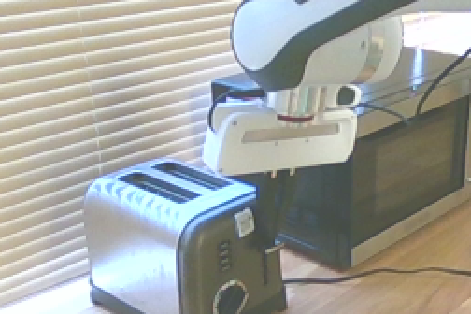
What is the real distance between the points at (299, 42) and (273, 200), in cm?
28.9
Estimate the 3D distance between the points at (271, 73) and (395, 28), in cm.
14.3
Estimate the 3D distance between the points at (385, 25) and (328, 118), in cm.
17.7
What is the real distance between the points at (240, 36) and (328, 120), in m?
0.22
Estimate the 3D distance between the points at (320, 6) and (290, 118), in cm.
22.9
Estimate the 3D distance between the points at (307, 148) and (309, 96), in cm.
8.5
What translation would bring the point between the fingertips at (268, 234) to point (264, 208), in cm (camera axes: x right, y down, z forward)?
-0.2, -3.1, -3.1
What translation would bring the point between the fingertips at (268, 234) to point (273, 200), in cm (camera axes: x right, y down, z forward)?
1.0, -4.0, -3.6
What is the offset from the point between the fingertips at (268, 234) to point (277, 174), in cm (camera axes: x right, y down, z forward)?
1.6, -7.0, -5.2
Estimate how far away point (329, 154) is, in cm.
93.6
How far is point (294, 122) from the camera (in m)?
0.86
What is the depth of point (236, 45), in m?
0.71
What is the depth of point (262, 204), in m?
0.93
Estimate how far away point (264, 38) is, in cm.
68.4
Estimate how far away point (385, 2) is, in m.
0.60
